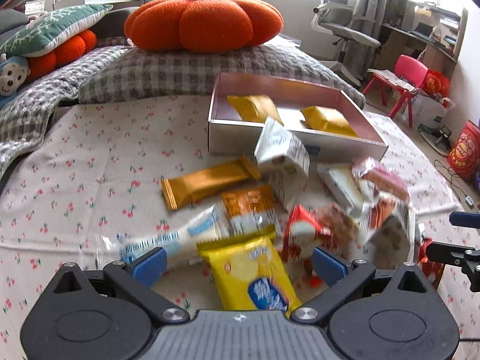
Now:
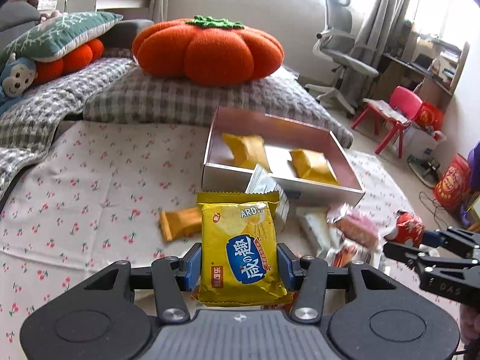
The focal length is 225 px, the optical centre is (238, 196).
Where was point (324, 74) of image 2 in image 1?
[325, 49]
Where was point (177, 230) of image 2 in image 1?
[182, 197]
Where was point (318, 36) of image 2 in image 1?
[315, 10]
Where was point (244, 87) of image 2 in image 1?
[245, 53]
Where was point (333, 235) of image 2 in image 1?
[364, 187]
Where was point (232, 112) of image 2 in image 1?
[235, 75]
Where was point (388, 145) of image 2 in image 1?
[397, 114]
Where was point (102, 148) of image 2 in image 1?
[99, 127]
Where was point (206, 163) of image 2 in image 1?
[210, 120]
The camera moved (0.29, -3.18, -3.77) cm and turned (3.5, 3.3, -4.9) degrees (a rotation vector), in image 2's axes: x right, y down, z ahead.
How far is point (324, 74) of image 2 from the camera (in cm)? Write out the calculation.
Match in image 1: (325, 49)
Lens distortion: too large to triangulate
Depth ≈ 206.5 cm
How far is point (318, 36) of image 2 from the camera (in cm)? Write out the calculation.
Match in image 1: (315, 10)
Lens distortion: too large to triangulate
Depth ≈ 139.6 cm
